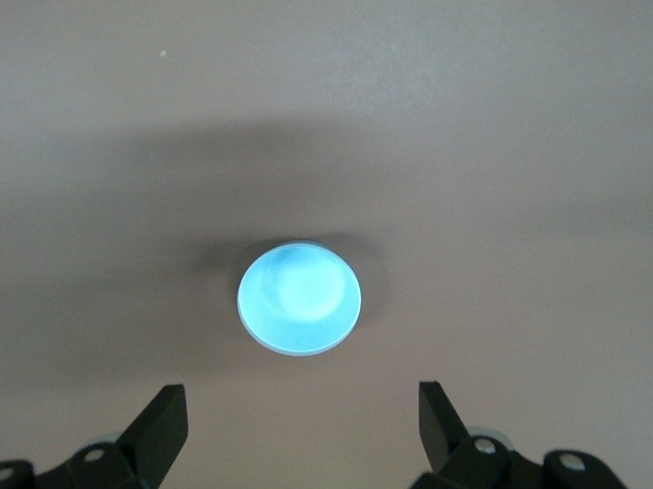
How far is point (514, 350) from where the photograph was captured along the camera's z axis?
0.465 m

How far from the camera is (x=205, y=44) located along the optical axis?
1.141 feet

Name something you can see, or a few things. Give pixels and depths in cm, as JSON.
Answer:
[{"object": "blue bowl", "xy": [300, 297], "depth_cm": 43.0}]

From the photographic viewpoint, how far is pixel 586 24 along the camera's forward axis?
1.141 ft

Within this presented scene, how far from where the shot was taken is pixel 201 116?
36.9 cm

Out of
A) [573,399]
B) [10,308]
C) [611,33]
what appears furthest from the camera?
[573,399]

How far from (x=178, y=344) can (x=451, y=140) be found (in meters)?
0.372

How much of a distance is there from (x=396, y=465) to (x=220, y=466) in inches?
9.20

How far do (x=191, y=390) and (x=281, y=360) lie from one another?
11.9cm

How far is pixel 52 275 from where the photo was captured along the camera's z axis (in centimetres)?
42.3

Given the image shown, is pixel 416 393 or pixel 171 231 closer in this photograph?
pixel 171 231

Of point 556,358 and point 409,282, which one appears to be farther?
point 556,358

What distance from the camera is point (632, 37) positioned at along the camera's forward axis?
352mm

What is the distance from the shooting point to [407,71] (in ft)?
1.176

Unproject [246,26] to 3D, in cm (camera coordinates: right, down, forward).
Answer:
(-7.3, -19.3, 34.4)

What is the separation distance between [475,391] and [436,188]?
0.866ft

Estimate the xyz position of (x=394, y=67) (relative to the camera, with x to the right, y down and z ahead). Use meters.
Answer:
(0.059, -0.162, 0.357)

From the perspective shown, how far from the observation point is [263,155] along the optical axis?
1.257 feet
